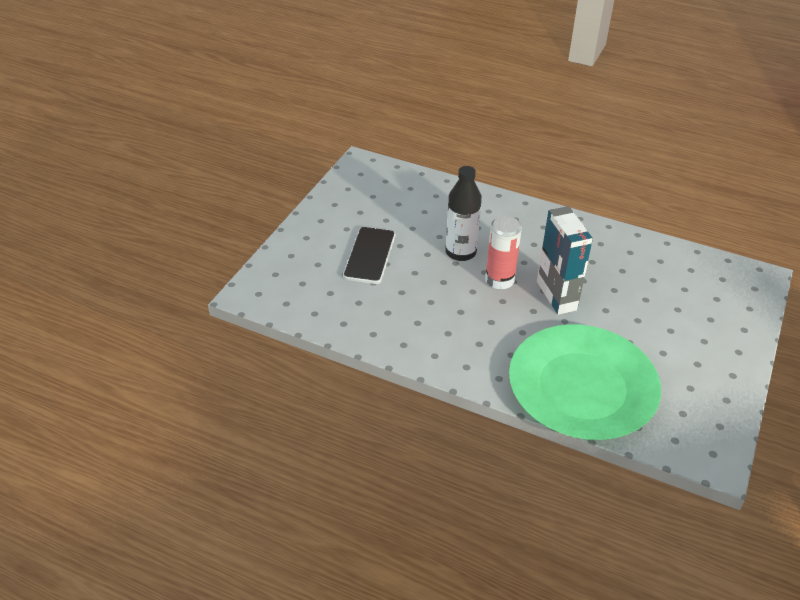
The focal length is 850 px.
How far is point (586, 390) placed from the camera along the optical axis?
1374 mm

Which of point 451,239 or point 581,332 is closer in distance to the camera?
point 581,332

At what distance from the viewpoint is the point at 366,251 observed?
160.6 centimetres

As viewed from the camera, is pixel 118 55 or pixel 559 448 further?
pixel 118 55

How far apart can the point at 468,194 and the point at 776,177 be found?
176.0 cm

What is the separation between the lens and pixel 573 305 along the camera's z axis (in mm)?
1497

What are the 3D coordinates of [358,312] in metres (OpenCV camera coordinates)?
(-0.073, 0.022, 1.502)

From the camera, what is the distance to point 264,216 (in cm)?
266.7

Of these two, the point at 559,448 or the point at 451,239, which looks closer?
the point at 451,239

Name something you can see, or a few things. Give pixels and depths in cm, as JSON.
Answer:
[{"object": "can", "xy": [503, 252], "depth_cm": 147.8}, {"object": "plate", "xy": [585, 382], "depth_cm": 138.6}]

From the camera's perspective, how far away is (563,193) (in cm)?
276.3

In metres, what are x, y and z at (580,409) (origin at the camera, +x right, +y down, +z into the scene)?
(0.285, 0.173, 1.346)

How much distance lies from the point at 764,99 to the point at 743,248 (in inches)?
35.77

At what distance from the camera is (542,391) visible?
4.500 ft

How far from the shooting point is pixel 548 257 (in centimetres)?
148.6

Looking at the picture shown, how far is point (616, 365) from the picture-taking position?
4.628ft

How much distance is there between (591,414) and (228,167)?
185.3cm

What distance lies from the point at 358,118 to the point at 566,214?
5.791 ft
